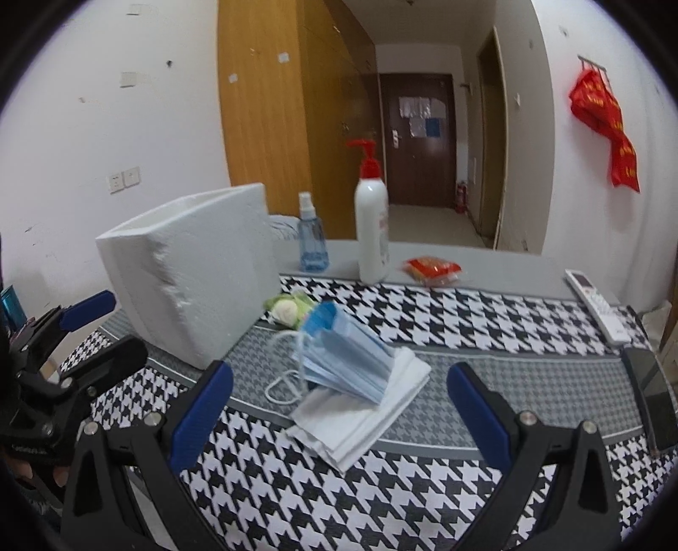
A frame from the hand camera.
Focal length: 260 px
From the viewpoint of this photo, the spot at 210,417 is eight centimetres away.
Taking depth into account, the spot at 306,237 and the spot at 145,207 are one hundred nine centimetres apart.
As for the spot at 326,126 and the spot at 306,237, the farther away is the spot at 326,126.
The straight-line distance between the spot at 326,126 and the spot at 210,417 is one hundred seventy-four centimetres.
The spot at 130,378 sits twenty-three centimetres from the camera.
